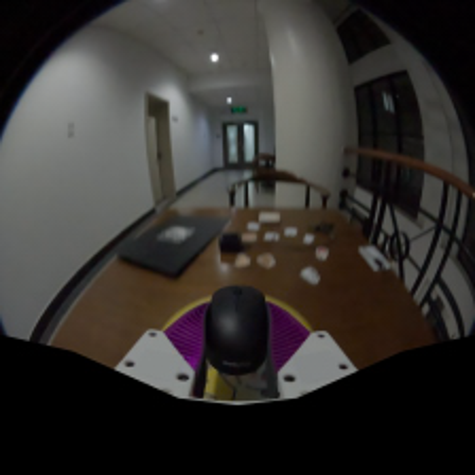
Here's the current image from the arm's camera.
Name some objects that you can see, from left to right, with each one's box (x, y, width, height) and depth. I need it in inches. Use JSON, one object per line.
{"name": "small white object", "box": [117, 329, 78, 70], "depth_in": 2.7}
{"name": "black laptop", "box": [119, 216, 110, 62], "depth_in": 17.2}
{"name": "purple round mat", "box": [165, 303, 145, 68], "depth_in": 3.8}
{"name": "wooden chair", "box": [229, 170, 102, 38], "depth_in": 51.7}
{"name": "small beige object", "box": [235, 252, 15, 17], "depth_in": 16.0}
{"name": "small beige object", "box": [242, 233, 15, 11], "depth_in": 19.4}
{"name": "small beige object", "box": [257, 252, 19, 17], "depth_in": 15.8}
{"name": "small white object", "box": [259, 212, 21, 11], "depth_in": 22.9}
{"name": "small white object", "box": [263, 231, 17, 11], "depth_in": 19.6}
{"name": "small white object", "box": [278, 331, 78, 68], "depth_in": 2.7}
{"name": "small white object", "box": [301, 267, 19, 19], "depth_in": 13.7}
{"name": "small white object", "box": [303, 233, 11, 13], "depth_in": 18.5}
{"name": "small white object", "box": [316, 246, 13, 15], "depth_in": 16.6}
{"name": "small white object", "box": [358, 246, 32, 25], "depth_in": 15.6}

